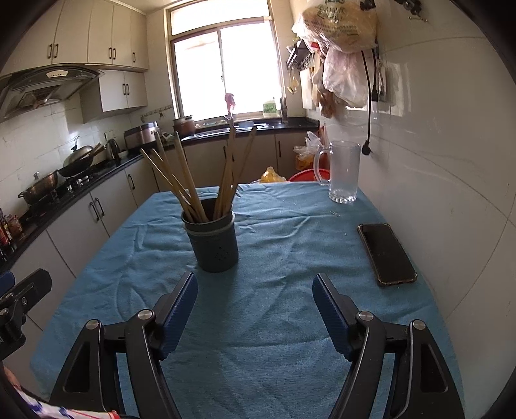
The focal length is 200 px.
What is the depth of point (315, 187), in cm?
57.9
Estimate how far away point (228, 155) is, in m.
0.30
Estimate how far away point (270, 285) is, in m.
0.29
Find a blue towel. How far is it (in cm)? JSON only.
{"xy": [255, 352], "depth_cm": 20.1}
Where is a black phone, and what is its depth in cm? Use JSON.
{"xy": [391, 264], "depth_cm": 27.5}
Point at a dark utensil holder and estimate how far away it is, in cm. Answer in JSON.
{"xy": [213, 239], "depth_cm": 28.6}
